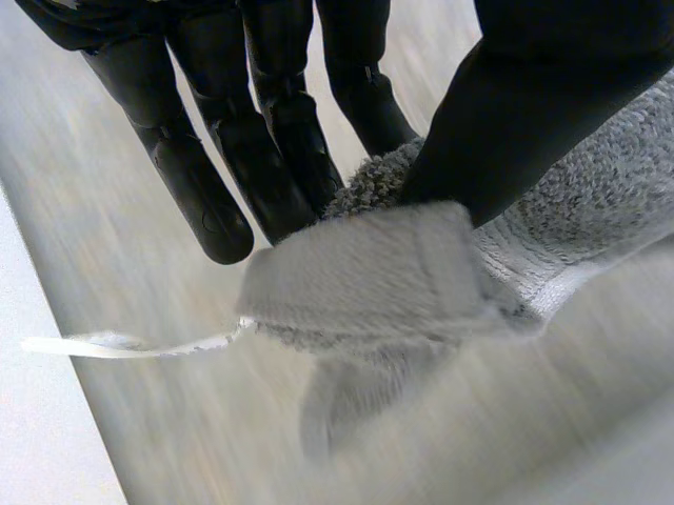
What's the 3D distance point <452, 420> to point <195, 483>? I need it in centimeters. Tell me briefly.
It's about 36.0 cm.
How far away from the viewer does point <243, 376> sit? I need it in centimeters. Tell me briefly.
I'd say 56.5 cm.
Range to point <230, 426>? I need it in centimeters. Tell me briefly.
The camera is 56.0 cm from point <230, 426>.
